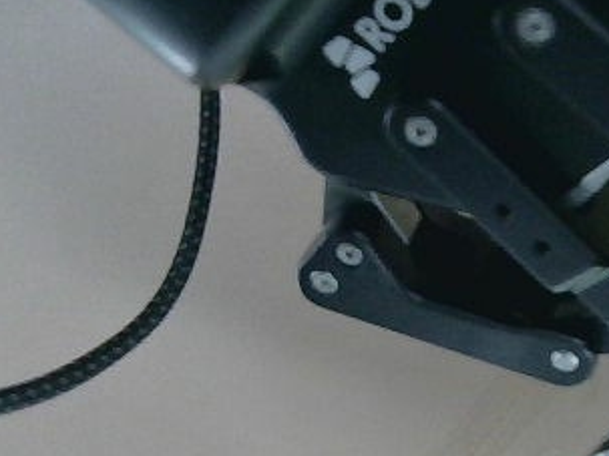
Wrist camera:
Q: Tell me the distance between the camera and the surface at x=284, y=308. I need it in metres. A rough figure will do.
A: approx. 0.60 meters
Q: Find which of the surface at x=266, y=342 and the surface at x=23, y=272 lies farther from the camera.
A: the surface at x=23, y=272
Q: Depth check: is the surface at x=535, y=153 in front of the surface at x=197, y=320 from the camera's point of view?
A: yes
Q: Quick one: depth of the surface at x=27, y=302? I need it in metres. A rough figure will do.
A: approx. 0.73 meters
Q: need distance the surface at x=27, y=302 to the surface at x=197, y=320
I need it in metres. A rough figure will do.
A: approx. 0.16 meters
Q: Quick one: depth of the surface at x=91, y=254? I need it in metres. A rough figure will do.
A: approx. 0.67 meters
